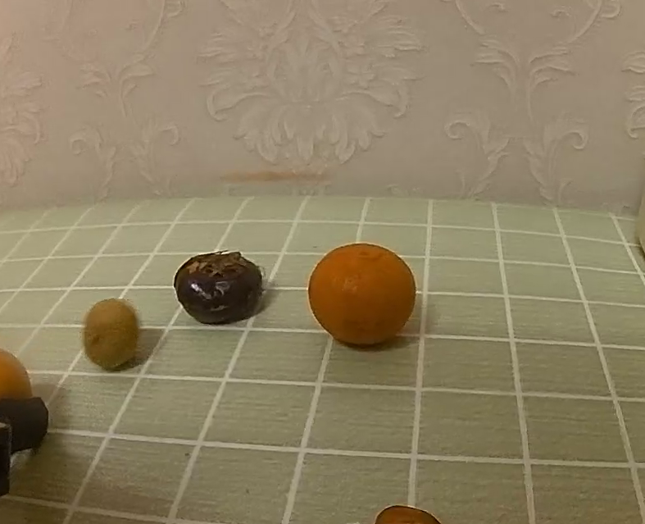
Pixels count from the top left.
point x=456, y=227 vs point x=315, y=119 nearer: point x=456, y=227
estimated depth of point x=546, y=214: 359 millimeters
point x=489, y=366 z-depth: 237 millimeters
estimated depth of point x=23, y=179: 451 millimeters
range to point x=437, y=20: 352 millimeters
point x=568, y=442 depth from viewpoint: 196 millimeters
